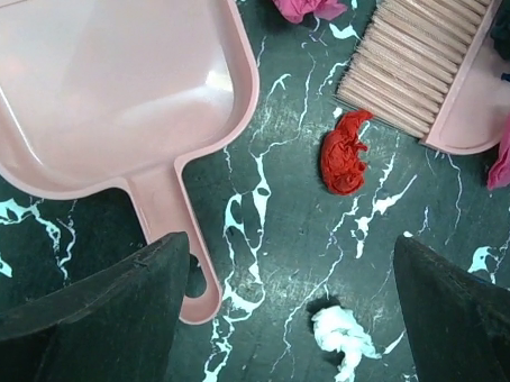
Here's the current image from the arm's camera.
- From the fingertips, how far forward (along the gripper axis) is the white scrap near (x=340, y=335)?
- About 24mm
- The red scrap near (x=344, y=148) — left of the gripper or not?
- No
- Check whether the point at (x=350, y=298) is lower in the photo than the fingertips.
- Yes
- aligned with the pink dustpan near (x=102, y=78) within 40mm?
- No
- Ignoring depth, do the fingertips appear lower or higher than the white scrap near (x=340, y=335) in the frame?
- Higher
